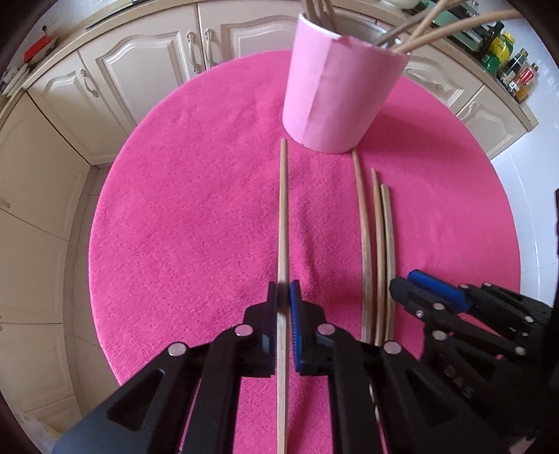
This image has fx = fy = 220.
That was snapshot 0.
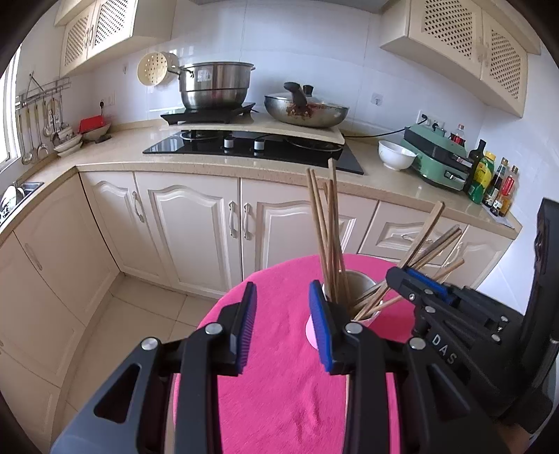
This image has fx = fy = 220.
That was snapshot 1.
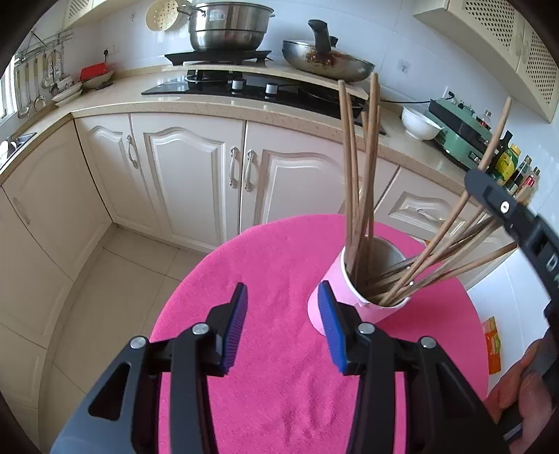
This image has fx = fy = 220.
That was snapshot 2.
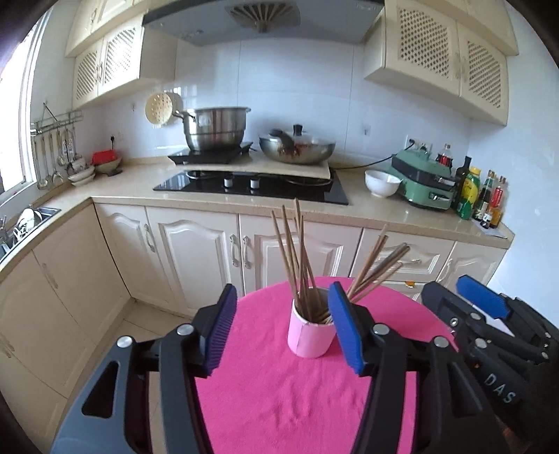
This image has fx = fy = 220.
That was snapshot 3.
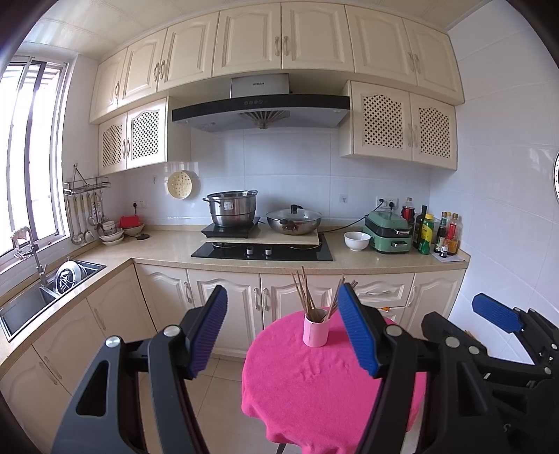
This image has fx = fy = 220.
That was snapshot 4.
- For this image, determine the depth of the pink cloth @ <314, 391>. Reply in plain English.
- Looks like 45.3 centimeters.
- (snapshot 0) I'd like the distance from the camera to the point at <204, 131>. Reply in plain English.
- Looks like 17.4 centimeters.
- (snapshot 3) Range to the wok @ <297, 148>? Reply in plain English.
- The depth is 71.4 centimeters.
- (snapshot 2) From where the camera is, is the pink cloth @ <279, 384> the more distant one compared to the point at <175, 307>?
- No
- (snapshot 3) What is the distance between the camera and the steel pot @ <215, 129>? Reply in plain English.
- Its depth is about 75.3 centimeters.
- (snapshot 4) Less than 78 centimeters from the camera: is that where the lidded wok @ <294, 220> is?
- No
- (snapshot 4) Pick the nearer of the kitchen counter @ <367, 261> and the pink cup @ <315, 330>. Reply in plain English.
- Should be the pink cup.
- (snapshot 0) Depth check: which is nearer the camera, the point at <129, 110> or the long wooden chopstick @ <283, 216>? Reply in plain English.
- The long wooden chopstick @ <283, 216>.
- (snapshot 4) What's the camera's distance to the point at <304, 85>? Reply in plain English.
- Estimated at 106.6 centimeters.
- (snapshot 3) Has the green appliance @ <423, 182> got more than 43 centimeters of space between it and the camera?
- Yes
